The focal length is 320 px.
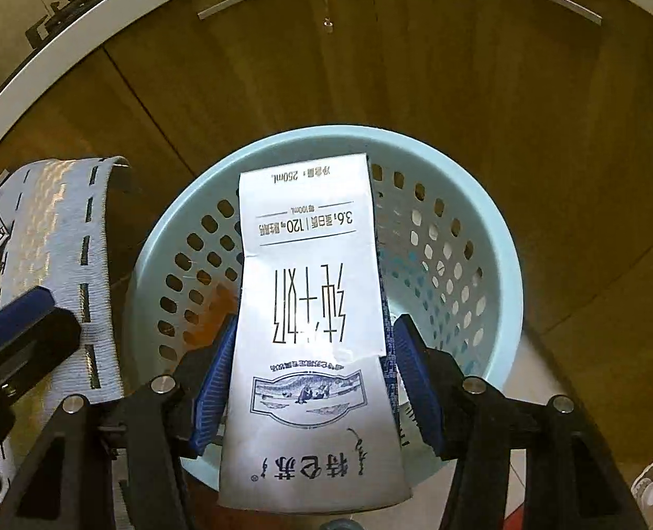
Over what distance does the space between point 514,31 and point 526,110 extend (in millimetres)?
115

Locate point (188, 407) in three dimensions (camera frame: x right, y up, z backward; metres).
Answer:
(-0.035, -0.037, -0.071)

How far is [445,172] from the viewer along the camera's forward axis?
202 mm

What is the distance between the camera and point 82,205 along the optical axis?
193 mm

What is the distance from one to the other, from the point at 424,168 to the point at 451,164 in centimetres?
2.1

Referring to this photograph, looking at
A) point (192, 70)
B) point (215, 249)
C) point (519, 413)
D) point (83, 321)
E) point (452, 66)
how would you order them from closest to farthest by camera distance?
point (519, 413) < point (83, 321) < point (215, 249) < point (192, 70) < point (452, 66)

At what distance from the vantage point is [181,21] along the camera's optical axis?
0.297 meters

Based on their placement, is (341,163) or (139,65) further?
(139,65)

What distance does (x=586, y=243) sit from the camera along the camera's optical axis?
0.364 metres

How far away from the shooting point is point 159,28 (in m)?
0.289

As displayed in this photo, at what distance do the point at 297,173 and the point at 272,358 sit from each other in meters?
0.069

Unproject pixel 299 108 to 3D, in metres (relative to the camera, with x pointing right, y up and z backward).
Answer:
(-0.045, 0.267, -0.505)

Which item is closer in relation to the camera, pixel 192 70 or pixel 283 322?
pixel 283 322

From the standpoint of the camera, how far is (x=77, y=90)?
28.6cm

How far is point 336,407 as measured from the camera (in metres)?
0.090

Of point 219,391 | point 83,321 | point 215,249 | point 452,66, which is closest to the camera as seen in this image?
point 219,391

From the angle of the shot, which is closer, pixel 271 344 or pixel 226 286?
pixel 271 344

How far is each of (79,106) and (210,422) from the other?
0.459 metres

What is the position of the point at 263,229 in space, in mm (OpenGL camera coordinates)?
(-24, 13, -122)

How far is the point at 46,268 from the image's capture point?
0.537 feet

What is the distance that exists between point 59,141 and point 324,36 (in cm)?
43.6

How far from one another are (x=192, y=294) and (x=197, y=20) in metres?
0.349

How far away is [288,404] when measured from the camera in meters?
0.092
